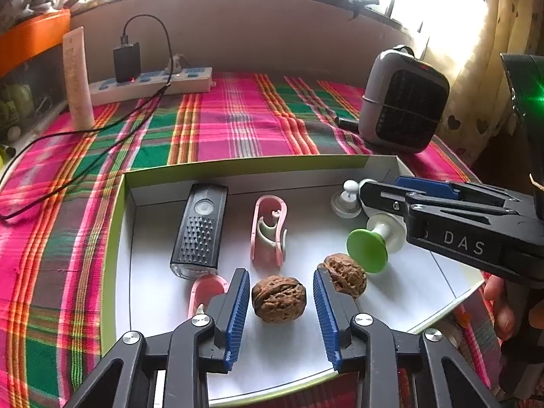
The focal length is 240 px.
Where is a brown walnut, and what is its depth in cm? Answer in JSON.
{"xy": [278, 299], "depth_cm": 11.2}
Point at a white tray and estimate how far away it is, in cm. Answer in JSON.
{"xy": [242, 168], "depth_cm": 16.8}
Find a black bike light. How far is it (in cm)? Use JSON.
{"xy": [201, 230], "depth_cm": 13.2}
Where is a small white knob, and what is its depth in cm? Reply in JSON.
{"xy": [346, 199], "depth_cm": 17.6}
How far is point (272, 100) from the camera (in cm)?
33.5
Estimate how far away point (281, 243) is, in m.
0.147
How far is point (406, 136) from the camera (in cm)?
26.7
